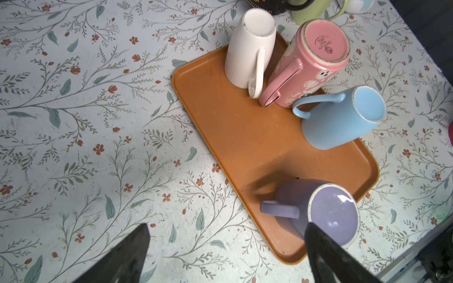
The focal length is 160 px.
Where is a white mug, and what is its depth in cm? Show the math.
Pixel: (250, 47)
Edge pixels: (229, 45), (270, 57)
Size in pixels = √((270 − 229)² + (57 − 45)²) = 43 px
Actual size ≈ 7.2 cm
Distance = focal length × actual size / size in pixels = 160 × 7.2 / 43 = 26.8 cm
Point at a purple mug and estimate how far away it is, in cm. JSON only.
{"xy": [307, 201], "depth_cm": 20.1}
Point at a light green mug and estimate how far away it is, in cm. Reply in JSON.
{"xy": [313, 11], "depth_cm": 35.4}
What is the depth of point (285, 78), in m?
0.250
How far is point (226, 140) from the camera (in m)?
0.295
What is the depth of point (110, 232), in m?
0.239
